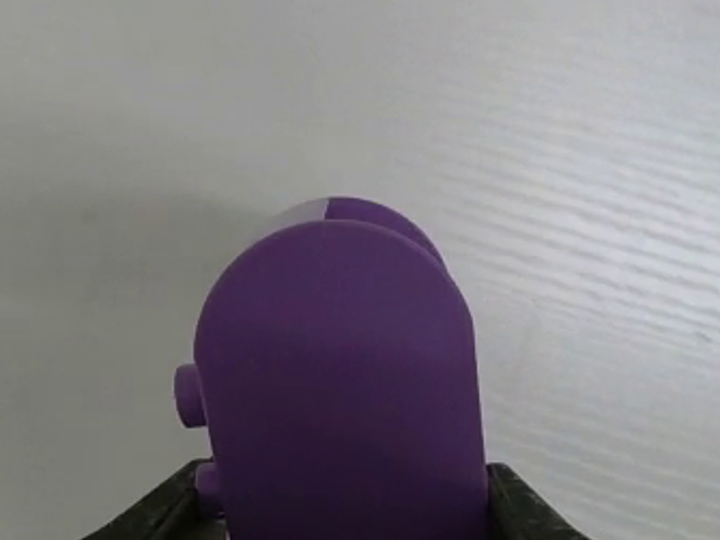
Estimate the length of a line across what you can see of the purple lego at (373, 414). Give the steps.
Physical size ≈ 3.9 cm
Edges: (208, 430), (480, 405)
Size in pixels = √((480 − 208)² + (430 − 405)²) = 273 px
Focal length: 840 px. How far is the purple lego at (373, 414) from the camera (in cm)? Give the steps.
Distance from the camera = focal length × physical size / size in pixels = 840 × 3.9 / 273 = 12.0 cm
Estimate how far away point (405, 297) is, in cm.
11.5
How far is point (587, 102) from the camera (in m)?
0.202
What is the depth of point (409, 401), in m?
0.118
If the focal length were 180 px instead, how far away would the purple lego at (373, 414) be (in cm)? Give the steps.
Distance from the camera = focal length × physical size / size in pixels = 180 × 3.9 / 273 = 2.6 cm
